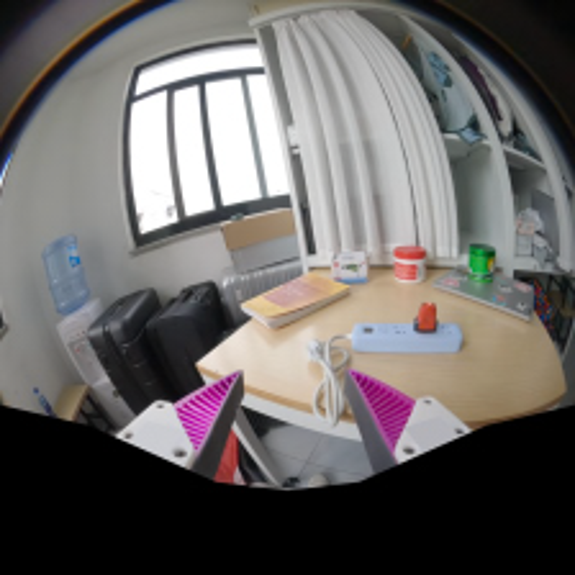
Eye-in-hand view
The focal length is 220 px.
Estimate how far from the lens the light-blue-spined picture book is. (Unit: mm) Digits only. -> Light-blue-spined picture book not found
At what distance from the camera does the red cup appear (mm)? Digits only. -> 528
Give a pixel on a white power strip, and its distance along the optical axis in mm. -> [404, 332], 312 mm
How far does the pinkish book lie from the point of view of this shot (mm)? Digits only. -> 557
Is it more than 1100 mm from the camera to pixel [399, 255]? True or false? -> False
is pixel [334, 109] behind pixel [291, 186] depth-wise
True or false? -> False
